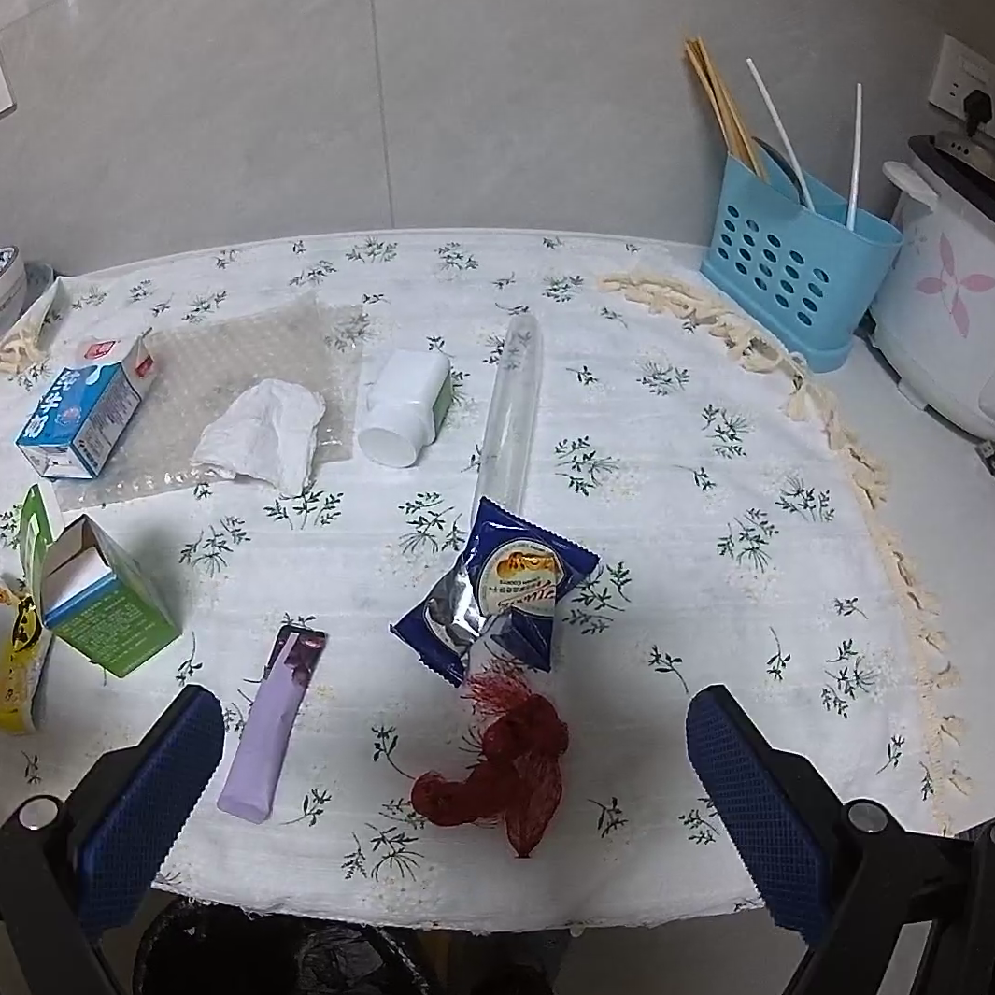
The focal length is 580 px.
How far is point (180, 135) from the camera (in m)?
0.401
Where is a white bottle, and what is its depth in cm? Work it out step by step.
Position in the image: (405, 407)
Edges: (382, 466), (422, 351)
Span in pixels = √((422 − 382)² + (466 − 351)²) = 122 px
Physical span ≈ 7.5 cm
Distance = focal length × physical span / span in pixels = 580 × 7.5 / 122 = 35.7 cm
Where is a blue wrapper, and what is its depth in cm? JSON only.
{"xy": [504, 589], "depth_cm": 27.7}
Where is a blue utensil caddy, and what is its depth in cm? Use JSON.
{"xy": [793, 272], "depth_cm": 36.4}
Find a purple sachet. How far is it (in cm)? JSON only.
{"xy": [275, 730], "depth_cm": 26.0}
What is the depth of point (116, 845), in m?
0.063
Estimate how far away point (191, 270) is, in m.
0.490
